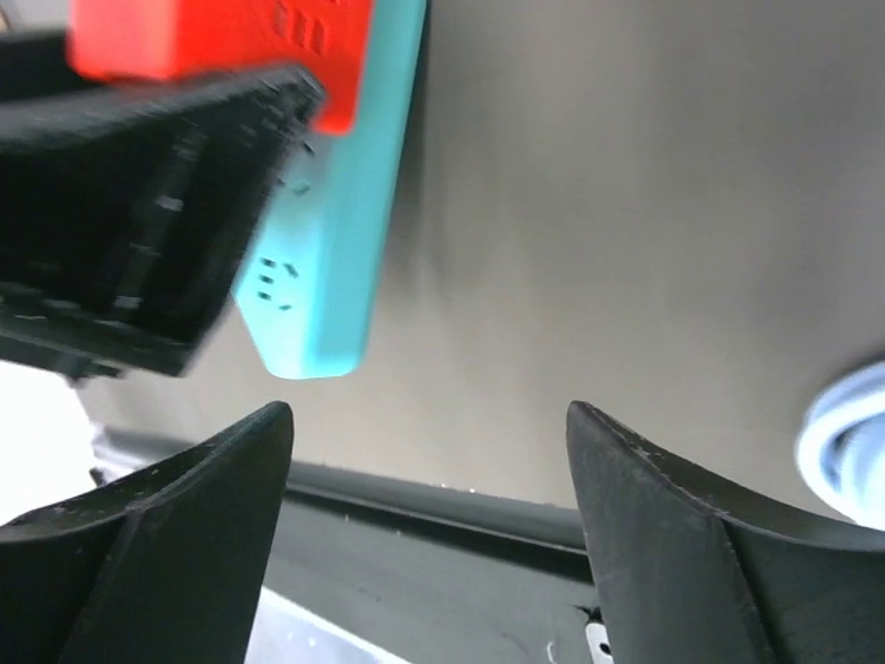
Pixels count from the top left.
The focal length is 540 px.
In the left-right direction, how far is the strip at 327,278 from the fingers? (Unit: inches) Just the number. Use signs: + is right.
-1.4

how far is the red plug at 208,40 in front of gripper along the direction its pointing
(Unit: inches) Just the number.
2.2

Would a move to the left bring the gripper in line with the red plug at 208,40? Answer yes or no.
Yes

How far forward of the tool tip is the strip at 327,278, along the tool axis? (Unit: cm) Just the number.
5.8

